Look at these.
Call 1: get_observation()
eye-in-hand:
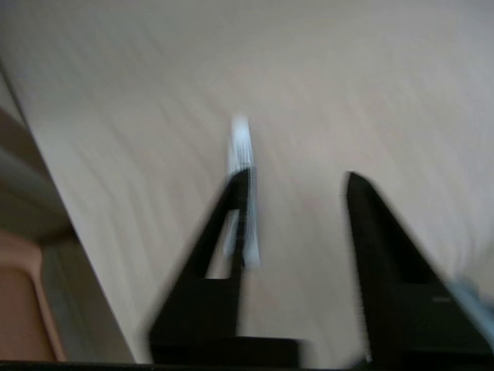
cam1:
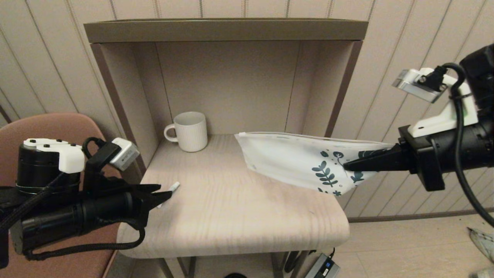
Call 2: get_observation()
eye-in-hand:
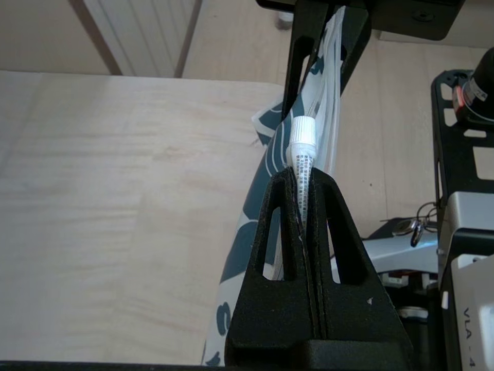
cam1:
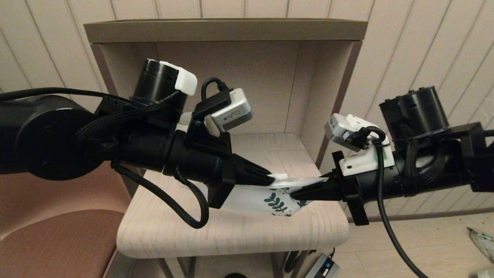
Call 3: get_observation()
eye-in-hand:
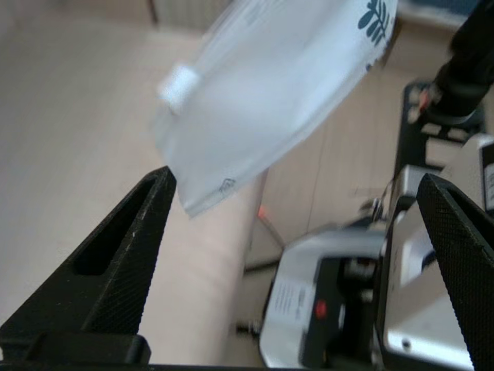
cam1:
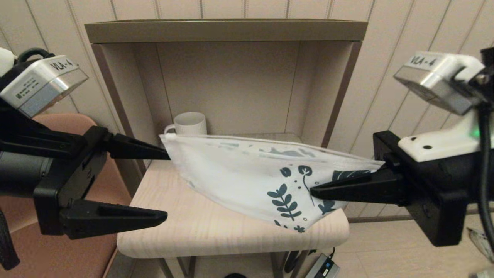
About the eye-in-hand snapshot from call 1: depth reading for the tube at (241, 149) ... 17.6 cm
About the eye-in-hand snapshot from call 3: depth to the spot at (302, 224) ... 111.2 cm
